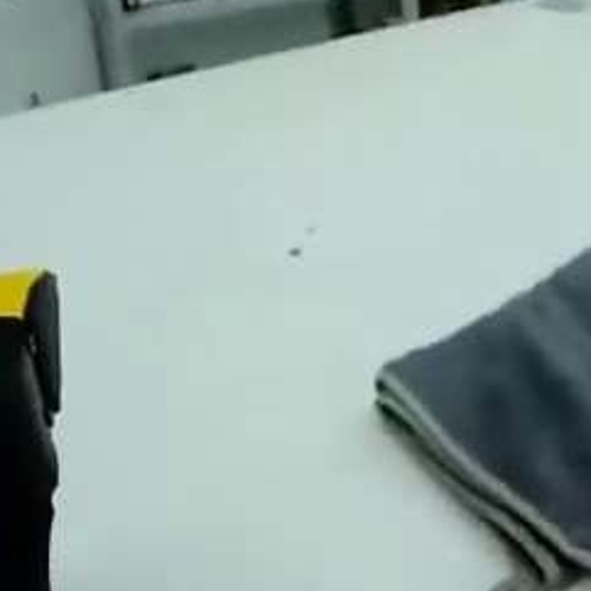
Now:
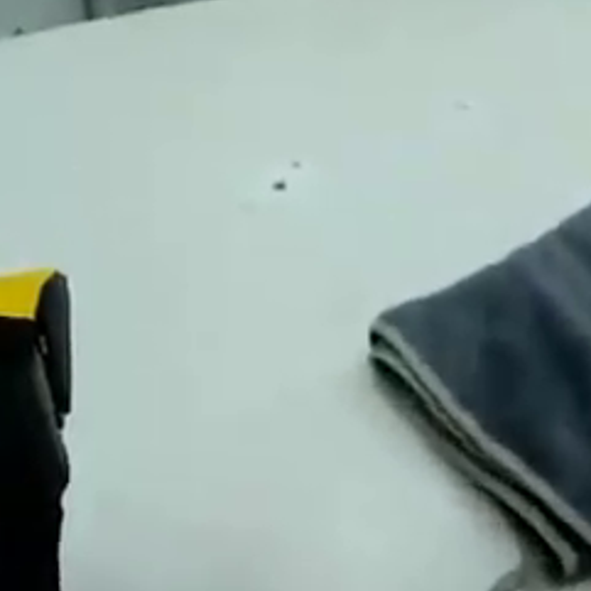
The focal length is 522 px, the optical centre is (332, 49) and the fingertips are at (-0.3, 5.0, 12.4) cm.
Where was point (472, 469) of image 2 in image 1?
[468, 496]
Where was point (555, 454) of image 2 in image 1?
[539, 480]
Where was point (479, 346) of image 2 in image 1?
[474, 389]
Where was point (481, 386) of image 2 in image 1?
[475, 424]
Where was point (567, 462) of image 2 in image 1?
[549, 486]
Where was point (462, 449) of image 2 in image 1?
[458, 480]
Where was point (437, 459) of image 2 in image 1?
[436, 491]
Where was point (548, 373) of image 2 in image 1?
[535, 410]
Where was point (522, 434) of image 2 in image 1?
[511, 465]
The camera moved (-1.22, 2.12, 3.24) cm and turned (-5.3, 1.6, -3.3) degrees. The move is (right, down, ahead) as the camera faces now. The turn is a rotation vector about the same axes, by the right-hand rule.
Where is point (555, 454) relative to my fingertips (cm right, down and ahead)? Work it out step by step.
In image 1: (539, 480)
Lens distortion: too large to triangulate
Depth ≈ 15.1 cm
Right of the camera ≈ 9.2 cm
Down from the camera ≈ 16.7 cm
Offset = (right, down, depth) - fingertips = (9.2, 16.7, 15.1) - (-0.3, 5.0, 12.4) = (9.5, 11.7, 2.7) cm
Between the fingers? no
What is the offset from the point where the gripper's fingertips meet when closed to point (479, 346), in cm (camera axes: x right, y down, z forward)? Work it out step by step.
In image 1: (474, 389)
Lens distortion: significant, but it mostly cancels in the depth
Without the rotation = (474, 389) rotated by (5.3, -1.6, 3.3) degrees = (434, 329)
Shift in x = 434 - 479 = -45 px
Pixels from centre = 434 - 332 = 102 px
Depth = (focal length × move right - pixels from centre × move ahead) / shift = (522 × (-1.22) - 102 × 3.24) / (-45) = (-636.84 - 330.48) / (-45) = -967.32 / (-45) = 21.5 cm
Right of the camera ≈ 7.1 cm
Down from the camera ≈ 14.4 cm
Offset = (right, down, depth) - fingertips = (7.1, 14.4, 21.5) - (-0.3, 5.0, 12.4) = (7.4, 9.4, 9.1) cm
Between the fingers? no
